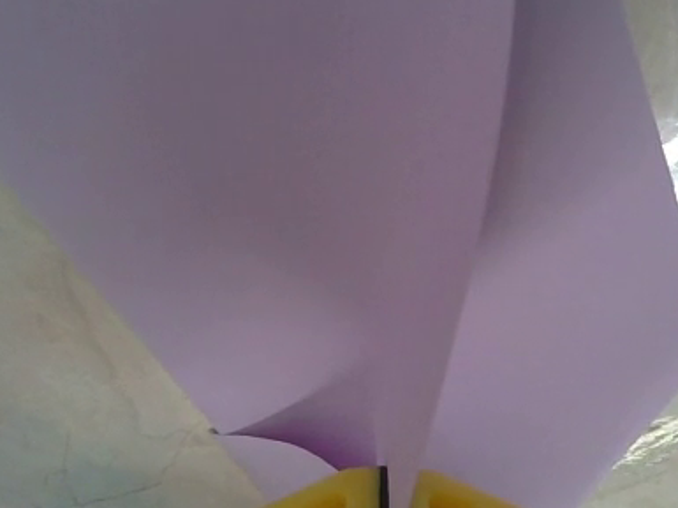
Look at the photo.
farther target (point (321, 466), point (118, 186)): point (321, 466)
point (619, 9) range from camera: 3.1 inches
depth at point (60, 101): 4.2 inches
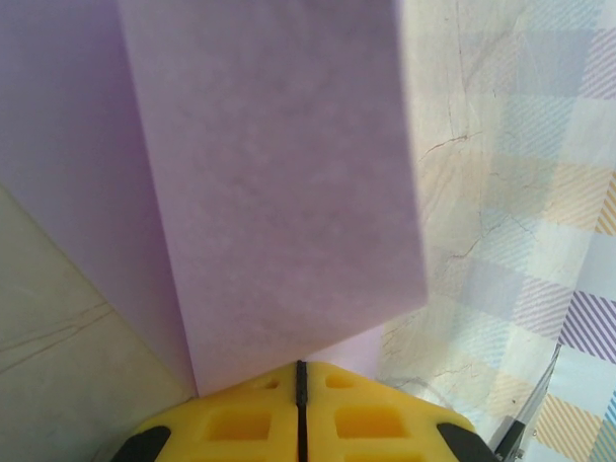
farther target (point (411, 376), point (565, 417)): point (565, 417)
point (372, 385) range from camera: 3.0 inches
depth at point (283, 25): 2.6 inches
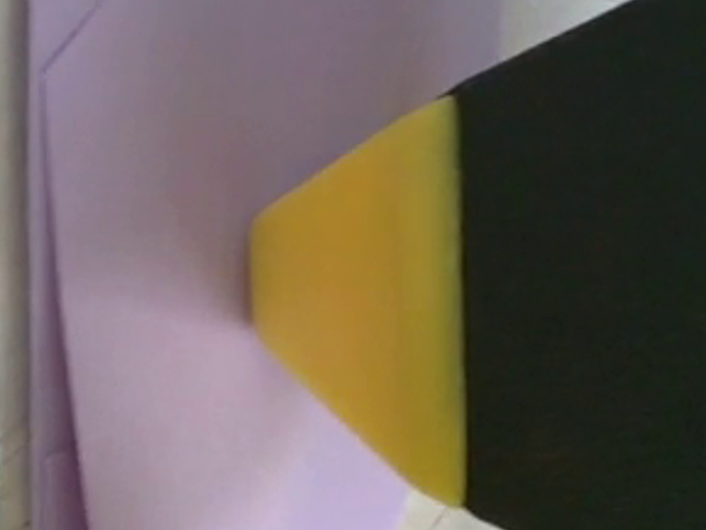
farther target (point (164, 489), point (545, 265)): point (164, 489)
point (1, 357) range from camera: 3.7 inches
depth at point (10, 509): 3.8 inches
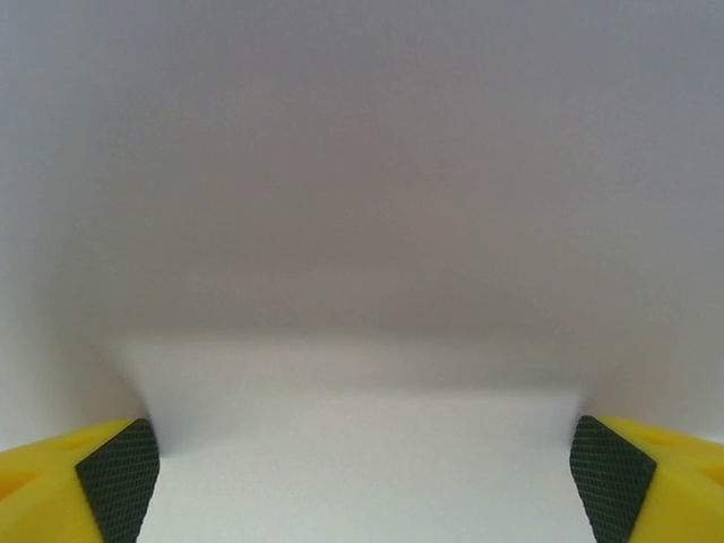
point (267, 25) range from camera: 2.5 inches
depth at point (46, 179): 2.8 inches
